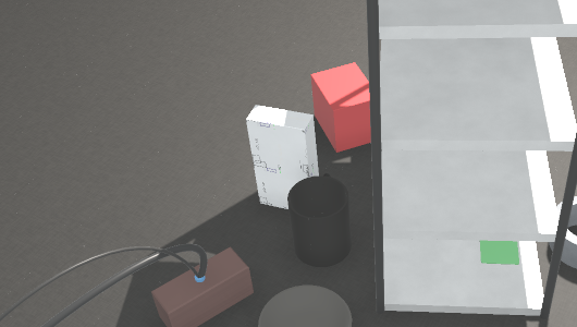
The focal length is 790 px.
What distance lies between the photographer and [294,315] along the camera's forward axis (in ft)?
3.625

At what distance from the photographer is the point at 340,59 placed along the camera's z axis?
1.560 metres

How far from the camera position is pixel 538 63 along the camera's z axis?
967mm

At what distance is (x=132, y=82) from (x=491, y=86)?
2.755 ft

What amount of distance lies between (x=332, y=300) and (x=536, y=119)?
38.9cm

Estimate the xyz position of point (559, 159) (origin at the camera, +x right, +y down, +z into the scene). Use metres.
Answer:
(0.447, -0.006, 1.291)

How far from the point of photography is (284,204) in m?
1.260

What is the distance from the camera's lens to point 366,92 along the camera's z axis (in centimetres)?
132.1

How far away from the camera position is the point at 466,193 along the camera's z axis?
1024 millimetres

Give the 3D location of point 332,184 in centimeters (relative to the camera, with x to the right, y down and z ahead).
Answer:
(6.6, 3.2, 116.5)

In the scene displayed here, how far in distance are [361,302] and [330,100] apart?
362 millimetres

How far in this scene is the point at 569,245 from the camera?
3.623ft

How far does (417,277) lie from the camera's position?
3.674 feet

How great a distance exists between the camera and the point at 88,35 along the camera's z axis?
67.47 inches

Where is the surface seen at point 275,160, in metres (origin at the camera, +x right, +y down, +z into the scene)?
(-0.019, -0.004, 1.199)
